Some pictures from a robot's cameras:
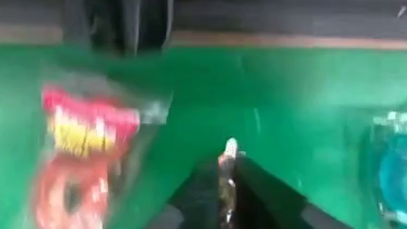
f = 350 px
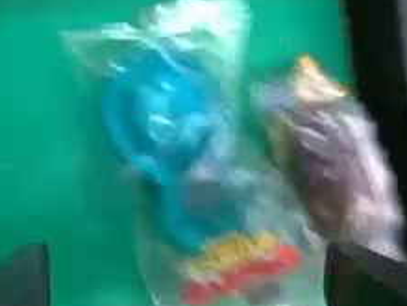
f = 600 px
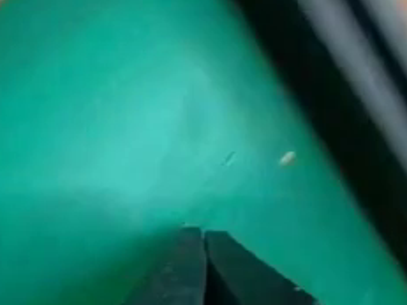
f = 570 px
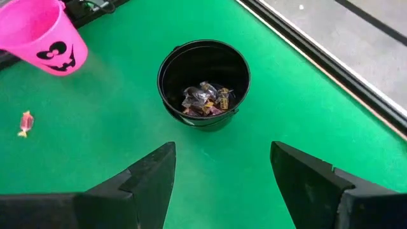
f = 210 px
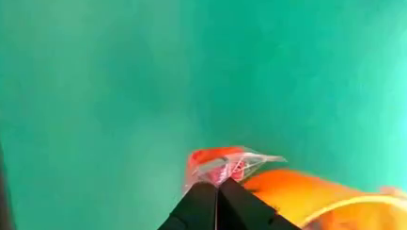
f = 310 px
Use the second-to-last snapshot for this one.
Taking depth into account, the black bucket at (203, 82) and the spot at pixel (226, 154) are 0.15 m apart.
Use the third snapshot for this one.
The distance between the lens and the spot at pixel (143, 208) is 0.10 m.
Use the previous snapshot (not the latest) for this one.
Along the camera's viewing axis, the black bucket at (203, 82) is 0.42 m out.
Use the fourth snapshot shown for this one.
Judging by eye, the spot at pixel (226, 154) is 0.39 m from the camera.
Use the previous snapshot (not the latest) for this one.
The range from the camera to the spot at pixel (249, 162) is 0.38 m.
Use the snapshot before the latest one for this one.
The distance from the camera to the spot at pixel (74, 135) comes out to 0.43 m.
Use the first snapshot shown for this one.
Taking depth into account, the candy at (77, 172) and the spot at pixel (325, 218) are 0.07 m apart.
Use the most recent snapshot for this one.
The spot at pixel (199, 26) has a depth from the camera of 0.26 m.
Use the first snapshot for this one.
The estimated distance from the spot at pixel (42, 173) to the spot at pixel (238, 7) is 0.08 m.
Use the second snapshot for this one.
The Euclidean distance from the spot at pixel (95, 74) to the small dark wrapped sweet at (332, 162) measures 0.06 m.
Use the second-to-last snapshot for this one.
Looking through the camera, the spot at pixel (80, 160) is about 0.41 m away.
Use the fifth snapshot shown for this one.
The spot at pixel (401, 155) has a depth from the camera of 0.33 m.
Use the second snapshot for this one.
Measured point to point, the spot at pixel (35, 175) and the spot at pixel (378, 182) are 0.08 m apart.
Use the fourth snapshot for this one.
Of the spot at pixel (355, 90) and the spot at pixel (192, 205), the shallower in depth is the spot at pixel (192, 205).
